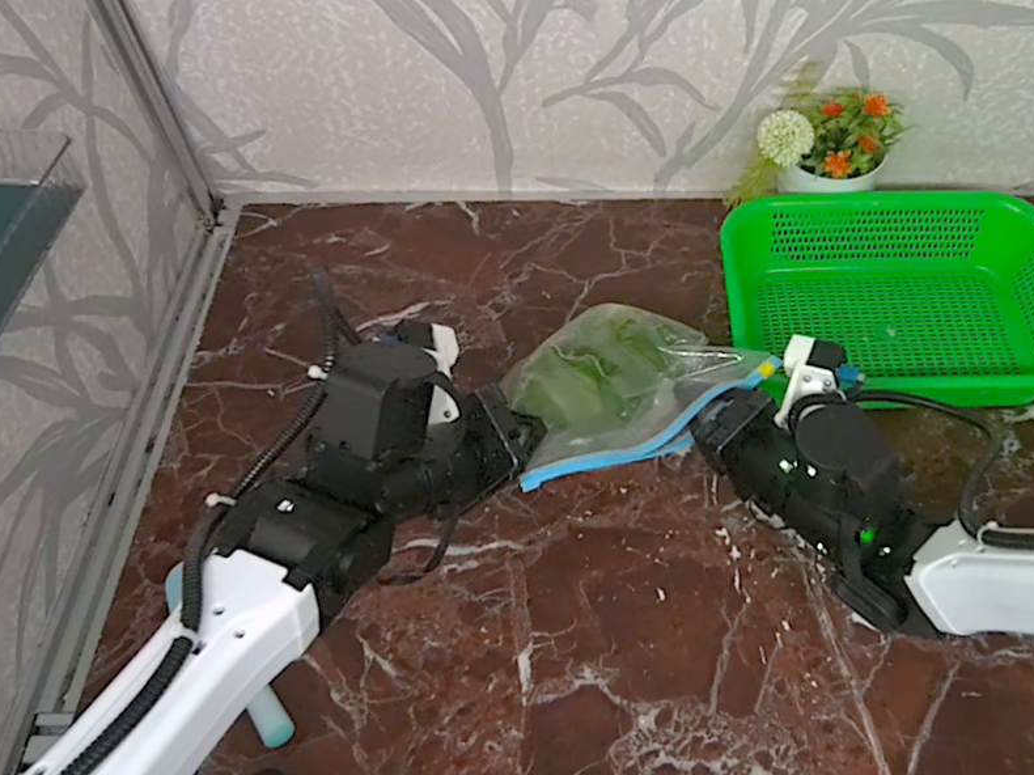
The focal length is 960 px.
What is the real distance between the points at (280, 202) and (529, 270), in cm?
35.4
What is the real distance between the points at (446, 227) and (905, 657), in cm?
71.8
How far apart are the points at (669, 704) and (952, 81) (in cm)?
76.6
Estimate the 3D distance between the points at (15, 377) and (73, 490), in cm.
15.5
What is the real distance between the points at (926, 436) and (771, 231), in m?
0.285
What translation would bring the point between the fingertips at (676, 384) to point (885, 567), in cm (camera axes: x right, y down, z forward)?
13.6, 10.9, -18.3
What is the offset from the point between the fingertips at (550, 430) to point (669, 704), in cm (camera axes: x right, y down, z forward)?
10.0, 24.8, 5.3
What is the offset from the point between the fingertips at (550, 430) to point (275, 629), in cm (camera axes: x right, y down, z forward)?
-12.5, 6.4, -27.7
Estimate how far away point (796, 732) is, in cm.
82.5
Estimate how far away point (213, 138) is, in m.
1.189
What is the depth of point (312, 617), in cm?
53.8
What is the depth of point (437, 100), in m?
1.158
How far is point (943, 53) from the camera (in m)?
1.112
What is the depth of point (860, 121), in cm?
106.9
